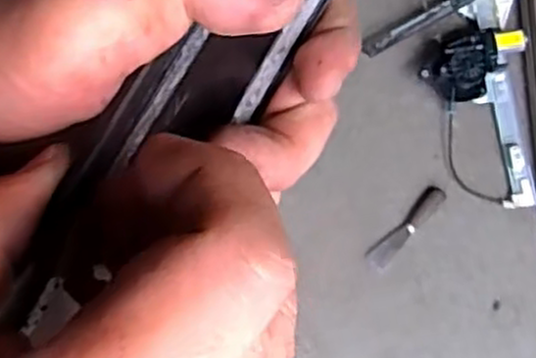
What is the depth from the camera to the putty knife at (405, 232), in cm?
129.7
